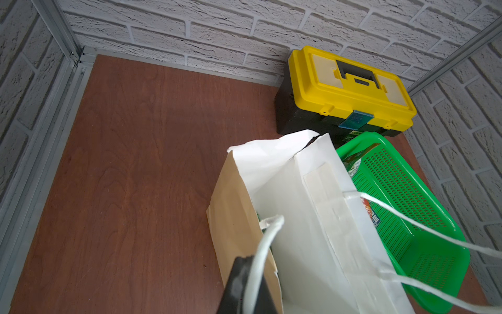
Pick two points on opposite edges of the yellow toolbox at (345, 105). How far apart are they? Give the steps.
Actual span ≈ 37.2 cm
Edges: (281, 85), (411, 126)
Apparent span = √((411 - 281)² + (126 - 85)²) = 136 px
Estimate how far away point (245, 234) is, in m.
0.182
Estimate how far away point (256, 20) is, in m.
0.481
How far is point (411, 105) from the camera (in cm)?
47.7
